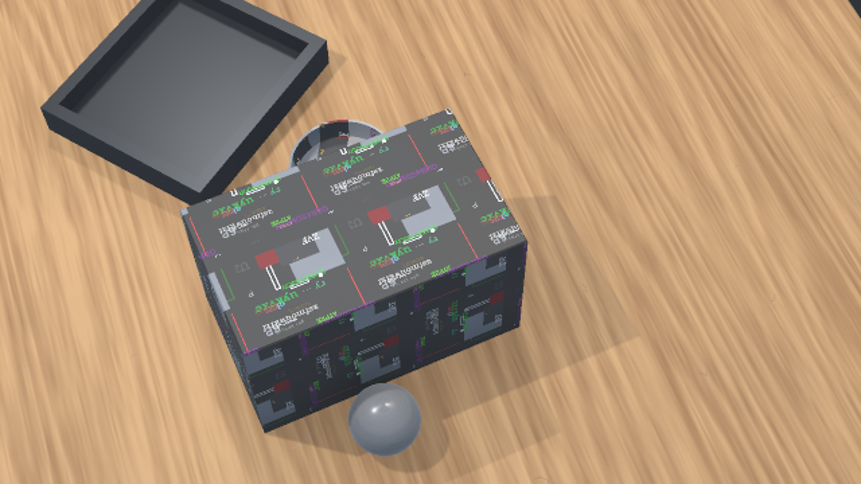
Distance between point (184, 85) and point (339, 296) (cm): 25.1 cm
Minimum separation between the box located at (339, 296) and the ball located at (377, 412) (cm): 0.9 cm
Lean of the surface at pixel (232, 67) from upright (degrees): 90°
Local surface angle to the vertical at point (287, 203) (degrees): 90°
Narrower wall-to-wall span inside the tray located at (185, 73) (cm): 10.8 cm
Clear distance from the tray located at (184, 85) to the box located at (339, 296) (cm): 5.6 cm
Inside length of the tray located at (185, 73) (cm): 12.1 cm
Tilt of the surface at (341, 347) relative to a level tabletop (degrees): 90°
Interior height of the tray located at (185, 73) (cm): 1.5 cm
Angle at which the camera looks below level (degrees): 59°
